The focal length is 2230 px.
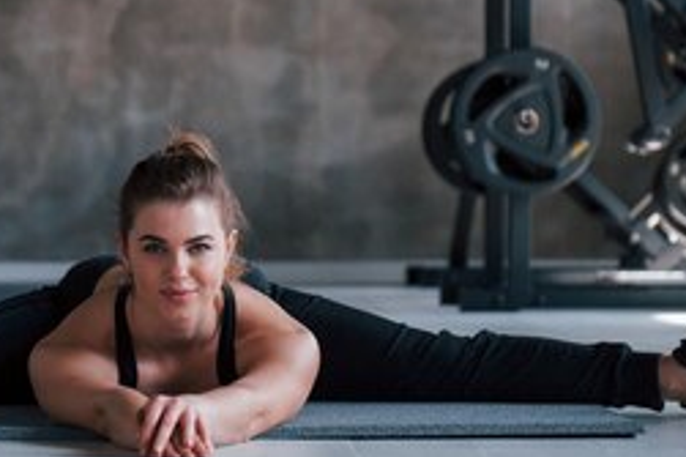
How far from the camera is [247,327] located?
11.1 feet

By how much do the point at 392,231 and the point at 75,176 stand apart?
5.12 ft

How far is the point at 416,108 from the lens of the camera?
35.6 feet

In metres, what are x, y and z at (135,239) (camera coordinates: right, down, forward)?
(-0.30, 0.02, 3.17)

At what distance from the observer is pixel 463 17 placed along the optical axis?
10.9m

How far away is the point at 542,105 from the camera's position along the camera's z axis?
25.5ft

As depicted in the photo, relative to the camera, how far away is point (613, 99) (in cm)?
1078

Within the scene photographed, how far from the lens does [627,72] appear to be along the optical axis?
35.5 feet

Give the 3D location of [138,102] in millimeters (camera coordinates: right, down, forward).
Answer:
(-993, -609, 10774)

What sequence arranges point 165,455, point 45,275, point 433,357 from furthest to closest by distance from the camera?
point 45,275 > point 433,357 > point 165,455

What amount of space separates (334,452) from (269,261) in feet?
24.6

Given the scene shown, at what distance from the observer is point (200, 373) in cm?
340

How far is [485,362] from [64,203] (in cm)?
708

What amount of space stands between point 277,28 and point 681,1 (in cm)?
348

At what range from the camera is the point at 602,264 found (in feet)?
34.3

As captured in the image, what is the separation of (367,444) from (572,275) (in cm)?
468

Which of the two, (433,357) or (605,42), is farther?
(605,42)

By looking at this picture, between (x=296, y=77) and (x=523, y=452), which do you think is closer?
(x=523, y=452)

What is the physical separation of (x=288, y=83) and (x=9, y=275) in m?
1.66

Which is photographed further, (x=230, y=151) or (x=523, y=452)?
(x=230, y=151)

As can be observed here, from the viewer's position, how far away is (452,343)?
384 centimetres

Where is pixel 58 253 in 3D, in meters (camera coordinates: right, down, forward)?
(-1.38, 0.12, 10.78)

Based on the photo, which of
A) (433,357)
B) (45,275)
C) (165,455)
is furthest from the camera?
(45,275)
